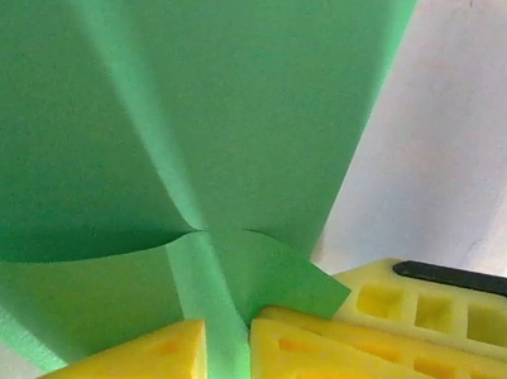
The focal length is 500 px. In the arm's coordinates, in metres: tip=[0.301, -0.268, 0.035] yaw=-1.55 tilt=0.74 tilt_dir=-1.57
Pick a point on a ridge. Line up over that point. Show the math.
Ridge: at (216, 287)
Where the gripper would land: (190, 313)
Error right in the image: about 0.009 m
Error up in the image: about 0.000 m
Image right, in the arm's axes = (cos(yaw), sin(yaw)) = (cos(-1.55), sin(-1.55)) = (0.021, -1.000)
Image up, in the arm's axes = (-sin(yaw), cos(yaw)) = (1.000, 0.021)
Move = error right * image right + error up * image up = 0.009 * (0.021, -1.000) + 0.000 * (1.000, 0.021) = (0.000, -0.009) m
Target = tip + move = (0.301, -0.268) + (0.000, -0.009) = (0.301, -0.277) m
Distance to move = sqrt(0.000^2 + (-0.009)^2) = 0.009 m
Lined up already (within 0.02 m)? 0.009 < 0.02, so yes
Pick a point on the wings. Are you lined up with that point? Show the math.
Wings: at (143, 72)
Where the gripper would land: (190, 313)
Error right in the image: about -0.002 m
Error up in the image: about 0.050 m
Image right, in the arm's axes = (cos(yaw), sin(yaw)) = (cos(-1.55), sin(-1.55)) = (0.021, -1.000)
Image up, in the arm's axes = (-sin(yaw), cos(yaw)) = (1.000, 0.021)
Move = error right * image right + error up * image up = -0.002 * (0.021, -1.000) + 0.050 * (1.000, 0.021) = (0.050, 0.003) m
Target = tip + move = (0.301, -0.268) + (0.050, 0.003) = (0.351, -0.265) m
Distance to move = sqrt(0.050^2 + 0.003^2) = 0.050 m
Lined up (within 0.02 m)? 0.050 >= 0.02, so no
